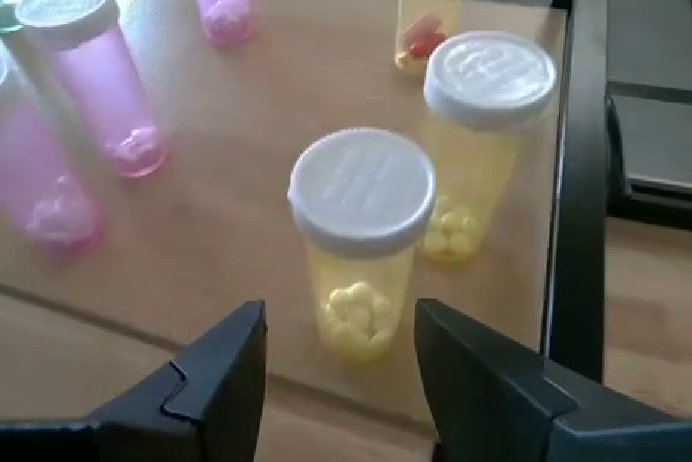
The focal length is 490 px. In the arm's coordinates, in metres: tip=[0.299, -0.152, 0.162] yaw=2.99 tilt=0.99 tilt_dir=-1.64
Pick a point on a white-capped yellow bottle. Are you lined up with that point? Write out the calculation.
White-capped yellow bottle: pixel (363, 174)
Spot straight below the gripper: (349, 316)
Offset right in the picture ≈ 0.004 m
Offset up in the picture ≈ 0.011 m
Picture right, in the arm's axes = (cos(yaw), sin(yaw)) = (cos(2.99), sin(2.99)) = (-0.989, 0.151)
Picture up, in the arm's axes = (-sin(yaw), cos(yaw)) = (-0.151, -0.989)
Move = offset right · picture right + offset up · picture up = 0.004 · (-0.989, 0.151) + 0.011 · (-0.151, -0.989) = (-0.006, -0.010) m
New position = tip + move = (0.299, -0.152) + (-0.006, -0.010) = (0.293, -0.162) m
Length of the move = √((-0.006)² + (-0.010)²) = 0.012 m
Lined up (within 0.02 m)? 0.012 < 0.02, so yes
